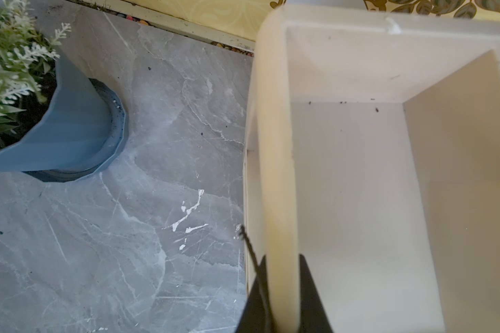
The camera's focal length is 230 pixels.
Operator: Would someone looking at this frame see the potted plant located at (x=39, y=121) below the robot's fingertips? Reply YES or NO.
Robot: NO
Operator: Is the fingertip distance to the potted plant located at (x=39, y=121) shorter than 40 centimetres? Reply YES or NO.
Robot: YES
